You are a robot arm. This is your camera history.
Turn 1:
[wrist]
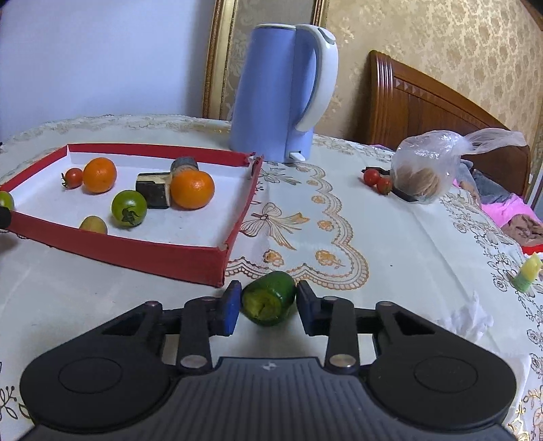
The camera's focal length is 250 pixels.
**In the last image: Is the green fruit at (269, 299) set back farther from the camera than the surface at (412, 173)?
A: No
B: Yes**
A

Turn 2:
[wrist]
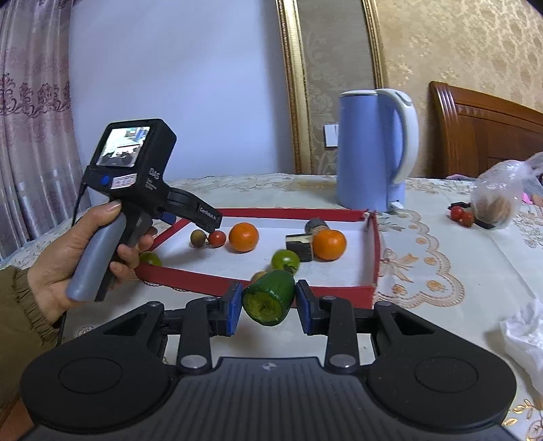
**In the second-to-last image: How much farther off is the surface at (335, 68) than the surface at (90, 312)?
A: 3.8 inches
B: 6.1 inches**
B

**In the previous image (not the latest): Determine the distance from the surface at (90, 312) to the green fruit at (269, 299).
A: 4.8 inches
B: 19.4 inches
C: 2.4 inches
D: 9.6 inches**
A

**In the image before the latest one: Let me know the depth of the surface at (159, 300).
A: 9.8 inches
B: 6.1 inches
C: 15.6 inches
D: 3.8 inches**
B

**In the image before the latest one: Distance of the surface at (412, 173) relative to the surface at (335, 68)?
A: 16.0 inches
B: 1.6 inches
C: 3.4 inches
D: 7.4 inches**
D

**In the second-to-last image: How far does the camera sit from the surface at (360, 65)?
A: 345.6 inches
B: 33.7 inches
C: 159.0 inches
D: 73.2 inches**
B

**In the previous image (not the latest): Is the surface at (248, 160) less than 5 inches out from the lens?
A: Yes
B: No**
B

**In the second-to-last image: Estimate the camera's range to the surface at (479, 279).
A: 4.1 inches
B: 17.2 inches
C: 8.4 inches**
C

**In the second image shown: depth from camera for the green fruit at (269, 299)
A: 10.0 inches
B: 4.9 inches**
B

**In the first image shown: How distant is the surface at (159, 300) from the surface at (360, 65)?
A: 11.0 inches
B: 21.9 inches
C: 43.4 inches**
C

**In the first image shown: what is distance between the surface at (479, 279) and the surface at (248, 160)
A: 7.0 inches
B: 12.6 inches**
B

